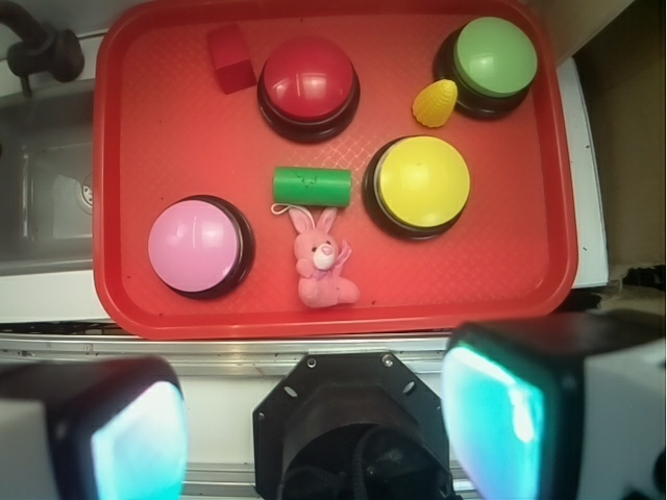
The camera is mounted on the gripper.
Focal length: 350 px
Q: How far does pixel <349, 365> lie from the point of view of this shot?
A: 0.267 meters
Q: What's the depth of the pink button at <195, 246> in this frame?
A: 0.261 meters
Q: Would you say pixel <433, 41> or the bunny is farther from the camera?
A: pixel <433, 41>
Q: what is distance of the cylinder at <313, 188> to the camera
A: 0.271 meters
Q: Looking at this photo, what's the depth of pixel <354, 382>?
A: 0.261 meters
